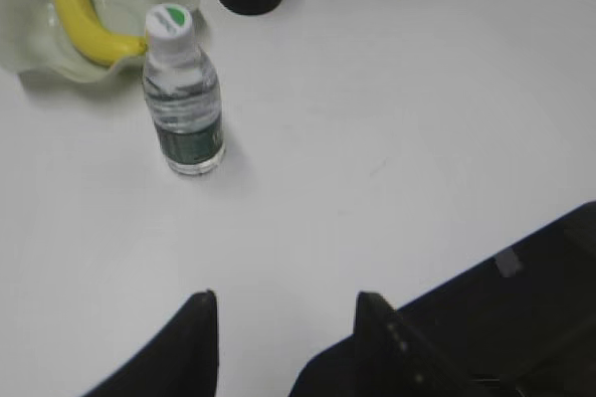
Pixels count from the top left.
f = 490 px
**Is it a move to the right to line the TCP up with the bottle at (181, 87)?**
no

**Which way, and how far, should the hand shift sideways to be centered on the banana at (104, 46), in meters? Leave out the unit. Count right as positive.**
-0.171

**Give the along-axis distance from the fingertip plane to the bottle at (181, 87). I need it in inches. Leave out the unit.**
9.9

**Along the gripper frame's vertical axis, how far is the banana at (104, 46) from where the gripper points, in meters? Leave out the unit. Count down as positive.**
-0.037

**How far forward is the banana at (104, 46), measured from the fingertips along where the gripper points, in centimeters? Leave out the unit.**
40.1

